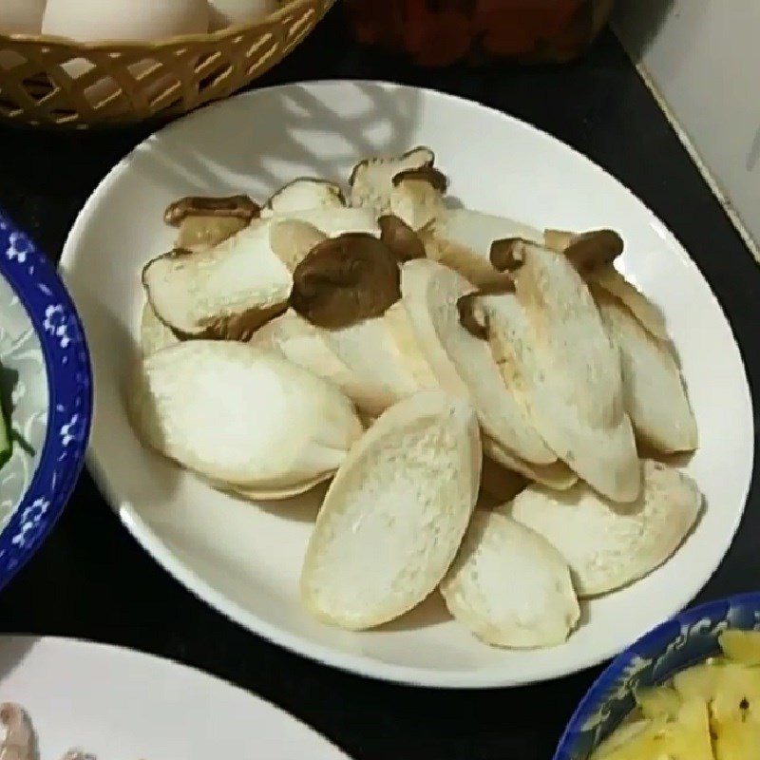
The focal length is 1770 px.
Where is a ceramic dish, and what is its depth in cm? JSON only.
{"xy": [280, 533], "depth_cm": 63.1}
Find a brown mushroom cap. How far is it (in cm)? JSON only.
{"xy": [346, 281], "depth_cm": 63.3}
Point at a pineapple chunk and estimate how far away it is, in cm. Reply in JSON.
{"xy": [698, 681], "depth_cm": 56.7}
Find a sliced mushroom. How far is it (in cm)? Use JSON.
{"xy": [575, 374], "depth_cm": 62.0}
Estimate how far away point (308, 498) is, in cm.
64.1
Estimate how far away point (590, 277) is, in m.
0.668
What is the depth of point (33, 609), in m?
0.612
